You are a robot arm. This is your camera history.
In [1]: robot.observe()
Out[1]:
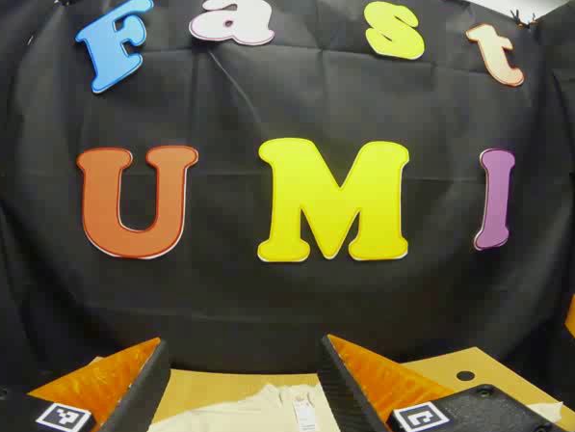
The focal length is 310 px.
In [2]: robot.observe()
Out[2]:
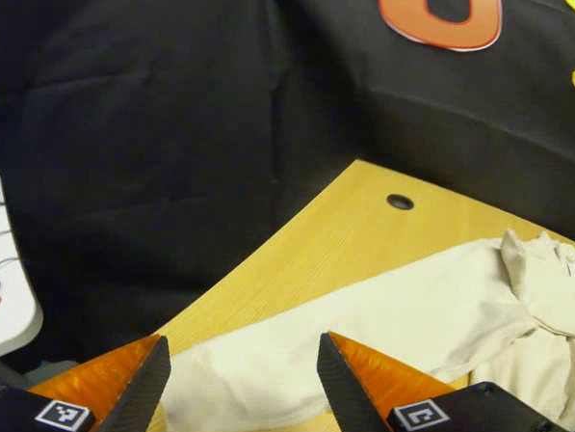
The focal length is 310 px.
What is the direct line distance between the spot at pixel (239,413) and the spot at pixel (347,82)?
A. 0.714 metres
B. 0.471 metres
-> A
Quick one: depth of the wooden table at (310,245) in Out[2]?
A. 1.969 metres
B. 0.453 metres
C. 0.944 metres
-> B
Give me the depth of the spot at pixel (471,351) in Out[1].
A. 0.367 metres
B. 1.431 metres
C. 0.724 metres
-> C
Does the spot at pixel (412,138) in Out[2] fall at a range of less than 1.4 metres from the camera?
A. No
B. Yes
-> B
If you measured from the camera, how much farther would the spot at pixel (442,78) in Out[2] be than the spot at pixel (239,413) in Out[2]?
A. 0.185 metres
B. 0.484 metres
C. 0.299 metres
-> C
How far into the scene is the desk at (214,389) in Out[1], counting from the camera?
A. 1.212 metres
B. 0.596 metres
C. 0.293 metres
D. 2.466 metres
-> B
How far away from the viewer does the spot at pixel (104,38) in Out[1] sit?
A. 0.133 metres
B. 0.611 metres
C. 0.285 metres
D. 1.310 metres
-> B
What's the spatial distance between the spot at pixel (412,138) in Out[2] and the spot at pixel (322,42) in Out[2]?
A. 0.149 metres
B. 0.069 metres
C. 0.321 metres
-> C
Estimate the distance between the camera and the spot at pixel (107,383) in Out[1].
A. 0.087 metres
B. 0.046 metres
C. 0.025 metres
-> A
